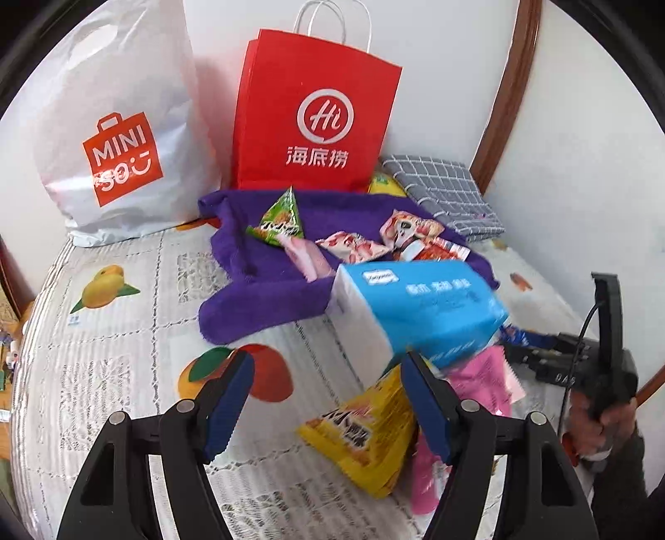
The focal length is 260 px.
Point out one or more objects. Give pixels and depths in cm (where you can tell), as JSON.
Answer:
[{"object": "blue tissue pack", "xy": [420, 312], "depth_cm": 16.9}, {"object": "green triangular packet", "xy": [279, 220], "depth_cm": 27.9}, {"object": "purple towel", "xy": [258, 274]}, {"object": "red Haidilao paper bag", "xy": [312, 112], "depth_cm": 28.6}, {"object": "yellow snack packet", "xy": [366, 428], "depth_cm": 12.5}, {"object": "white Miniso plastic bag", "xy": [116, 125]}]

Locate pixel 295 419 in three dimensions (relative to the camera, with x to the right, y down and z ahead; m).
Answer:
(-0.022, 0.087, 0.153)

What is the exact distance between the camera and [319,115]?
0.956 ft

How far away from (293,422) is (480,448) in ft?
0.42

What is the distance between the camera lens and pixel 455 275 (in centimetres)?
21.8

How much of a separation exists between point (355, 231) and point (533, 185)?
605mm

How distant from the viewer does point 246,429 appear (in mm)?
139

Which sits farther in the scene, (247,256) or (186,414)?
(247,256)

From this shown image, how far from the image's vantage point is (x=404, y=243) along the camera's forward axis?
294 millimetres

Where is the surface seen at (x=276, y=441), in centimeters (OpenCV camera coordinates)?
(-3.3, 9.6, 13.8)

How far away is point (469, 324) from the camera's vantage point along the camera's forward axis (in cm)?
17.4

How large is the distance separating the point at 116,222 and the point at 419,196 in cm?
48.6

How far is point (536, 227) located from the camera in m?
0.54

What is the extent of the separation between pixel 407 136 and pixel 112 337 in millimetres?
627

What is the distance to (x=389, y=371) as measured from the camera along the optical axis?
0.16m

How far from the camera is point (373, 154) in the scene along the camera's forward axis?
1.221 ft

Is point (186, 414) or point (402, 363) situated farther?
point (402, 363)

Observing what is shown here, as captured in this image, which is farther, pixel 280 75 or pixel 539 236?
pixel 539 236
